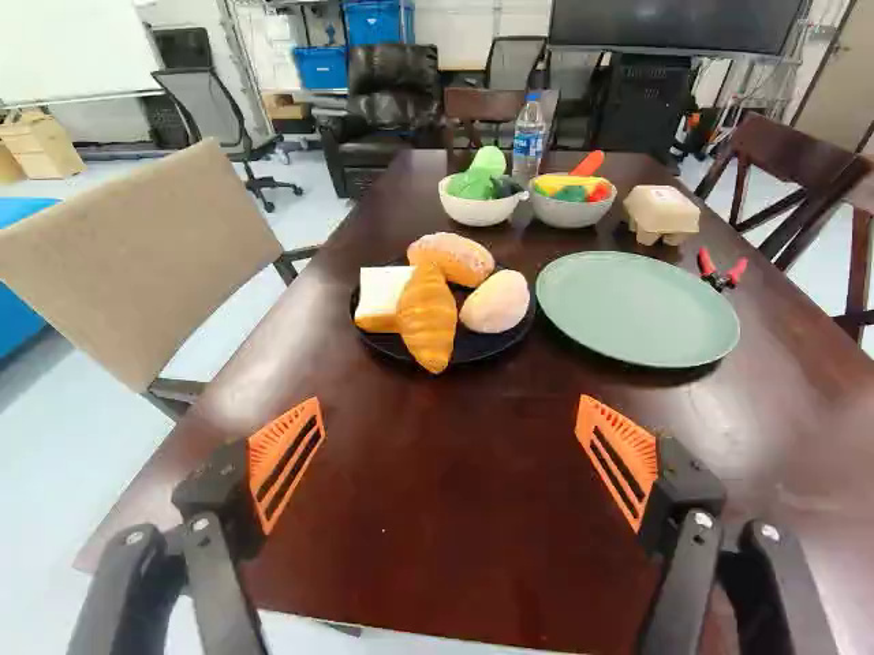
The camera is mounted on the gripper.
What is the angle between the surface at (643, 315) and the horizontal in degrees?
1 degree
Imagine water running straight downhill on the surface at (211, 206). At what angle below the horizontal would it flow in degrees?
85 degrees
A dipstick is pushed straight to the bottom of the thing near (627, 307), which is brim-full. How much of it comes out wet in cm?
1 cm
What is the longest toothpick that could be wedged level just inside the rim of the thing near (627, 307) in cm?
24 cm
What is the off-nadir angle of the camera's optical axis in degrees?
48 degrees
